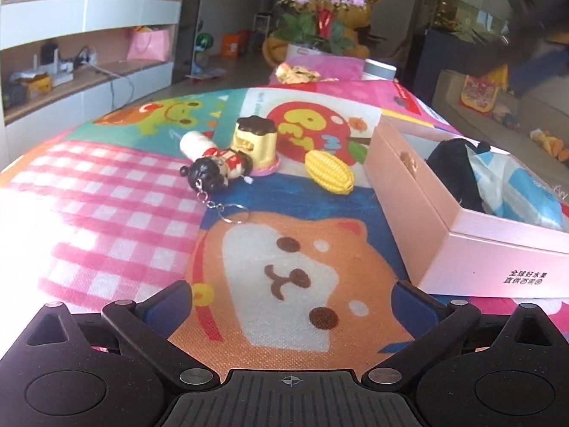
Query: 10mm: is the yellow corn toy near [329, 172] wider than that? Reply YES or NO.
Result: YES.
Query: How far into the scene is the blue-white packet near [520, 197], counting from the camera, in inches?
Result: 8.2in.
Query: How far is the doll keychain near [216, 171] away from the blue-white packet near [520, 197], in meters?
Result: 0.245m.
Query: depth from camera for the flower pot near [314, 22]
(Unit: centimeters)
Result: 127.5cm.
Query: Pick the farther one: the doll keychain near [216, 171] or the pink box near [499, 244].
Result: The doll keychain.
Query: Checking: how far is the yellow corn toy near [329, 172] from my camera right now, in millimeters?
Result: 282mm.
